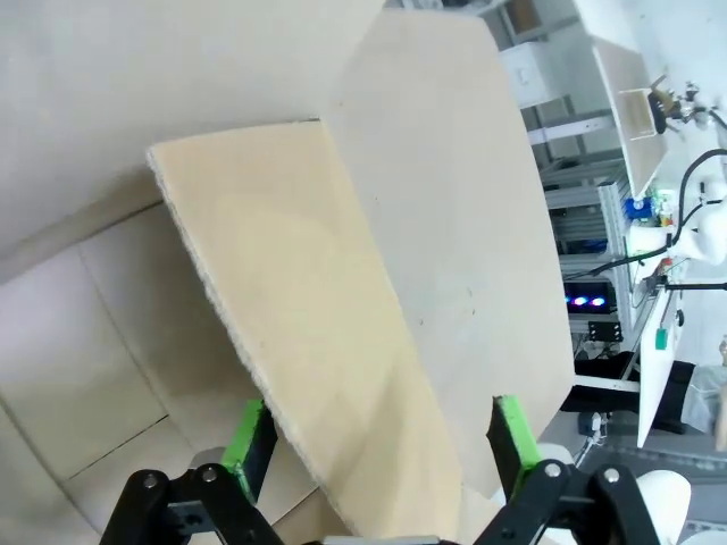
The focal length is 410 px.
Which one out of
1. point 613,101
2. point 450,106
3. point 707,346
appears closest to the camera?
point 450,106

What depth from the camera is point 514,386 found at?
48.6 centimetres

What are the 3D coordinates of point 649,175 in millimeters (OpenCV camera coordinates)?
(1087, -413, 1265)

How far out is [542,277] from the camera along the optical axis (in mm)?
525

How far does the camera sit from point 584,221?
1.740 metres

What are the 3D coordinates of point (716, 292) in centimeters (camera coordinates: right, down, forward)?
(250.0, 6.3, 214.4)

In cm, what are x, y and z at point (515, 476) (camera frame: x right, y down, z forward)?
(4.4, 5.6, 10.5)

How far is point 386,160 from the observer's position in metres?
0.350

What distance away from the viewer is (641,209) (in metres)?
1.269

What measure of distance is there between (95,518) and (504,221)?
0.492 m

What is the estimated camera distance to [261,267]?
0.432 feet

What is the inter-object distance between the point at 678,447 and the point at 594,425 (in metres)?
0.825

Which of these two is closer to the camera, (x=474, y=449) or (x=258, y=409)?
(x=258, y=409)

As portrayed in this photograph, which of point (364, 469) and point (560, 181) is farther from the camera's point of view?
point (560, 181)

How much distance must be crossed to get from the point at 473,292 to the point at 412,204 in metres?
0.122

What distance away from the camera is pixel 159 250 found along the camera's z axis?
233 mm

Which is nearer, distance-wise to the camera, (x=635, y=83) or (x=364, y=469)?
(x=364, y=469)

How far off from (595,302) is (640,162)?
2.889ft

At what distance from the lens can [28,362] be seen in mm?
180

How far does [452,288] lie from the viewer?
40.5cm

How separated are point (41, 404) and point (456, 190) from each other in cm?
40.2

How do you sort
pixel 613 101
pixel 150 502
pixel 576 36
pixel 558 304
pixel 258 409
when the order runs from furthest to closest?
pixel 576 36
pixel 613 101
pixel 558 304
pixel 258 409
pixel 150 502

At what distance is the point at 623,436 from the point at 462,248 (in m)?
3.177
